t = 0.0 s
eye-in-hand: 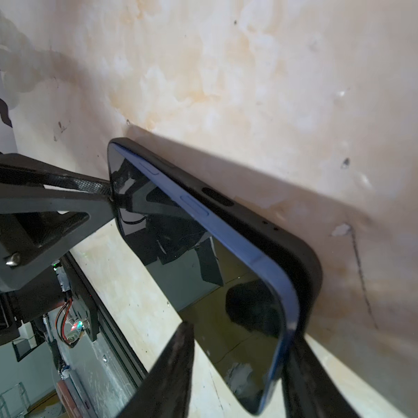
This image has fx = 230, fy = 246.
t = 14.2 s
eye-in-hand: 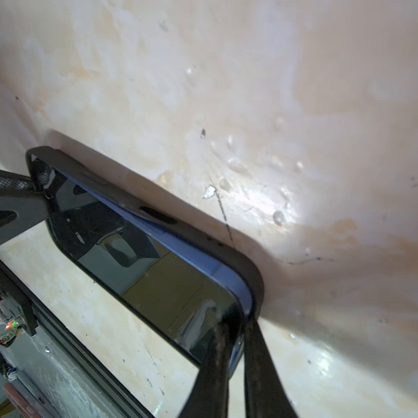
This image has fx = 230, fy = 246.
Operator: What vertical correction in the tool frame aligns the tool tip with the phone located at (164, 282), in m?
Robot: 0.004 m up
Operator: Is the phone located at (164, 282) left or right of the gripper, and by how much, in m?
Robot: 0.032 m left
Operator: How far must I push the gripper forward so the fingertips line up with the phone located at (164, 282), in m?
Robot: about 0.022 m
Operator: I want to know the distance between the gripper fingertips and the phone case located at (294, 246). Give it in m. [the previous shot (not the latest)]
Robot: about 0.042 m
